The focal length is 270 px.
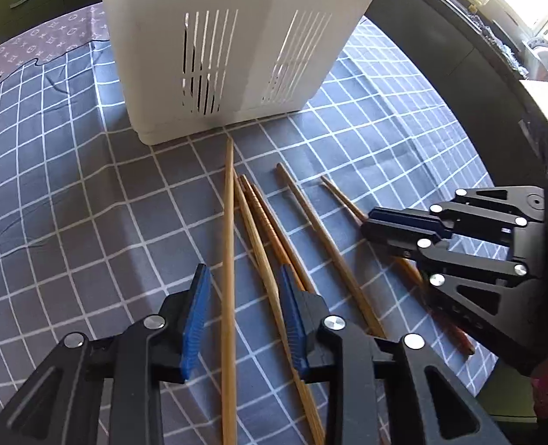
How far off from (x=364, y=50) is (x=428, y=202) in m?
0.208

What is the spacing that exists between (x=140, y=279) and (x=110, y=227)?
36 millimetres

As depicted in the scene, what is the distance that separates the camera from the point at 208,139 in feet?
0.561

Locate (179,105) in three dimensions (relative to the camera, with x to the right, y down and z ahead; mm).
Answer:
(-51, -65, 132)

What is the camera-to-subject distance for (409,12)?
484 mm

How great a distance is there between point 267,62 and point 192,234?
107 mm

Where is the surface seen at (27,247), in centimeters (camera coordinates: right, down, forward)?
(-15.2, 1.9, 11.3)

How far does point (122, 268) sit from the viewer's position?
131 mm

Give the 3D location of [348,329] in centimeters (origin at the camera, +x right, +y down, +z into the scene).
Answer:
(2.4, 3.4, 7.8)

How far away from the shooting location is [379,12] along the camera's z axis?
21.26 inches

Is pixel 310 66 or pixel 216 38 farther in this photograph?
pixel 310 66

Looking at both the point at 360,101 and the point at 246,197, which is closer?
the point at 246,197

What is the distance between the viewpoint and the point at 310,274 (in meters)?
0.162

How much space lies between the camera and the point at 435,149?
0.807 ft

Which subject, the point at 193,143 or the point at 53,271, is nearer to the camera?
the point at 53,271

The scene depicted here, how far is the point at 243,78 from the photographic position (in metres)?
0.134

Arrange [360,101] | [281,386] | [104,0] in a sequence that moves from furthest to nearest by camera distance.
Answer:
[360,101]
[281,386]
[104,0]

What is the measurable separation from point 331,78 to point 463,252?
0.211 m

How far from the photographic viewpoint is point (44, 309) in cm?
10.7

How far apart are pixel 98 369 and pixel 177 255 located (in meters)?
0.088

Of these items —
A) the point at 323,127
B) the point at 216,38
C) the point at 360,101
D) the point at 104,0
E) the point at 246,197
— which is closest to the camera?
the point at 104,0

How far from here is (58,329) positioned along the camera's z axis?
0.107m
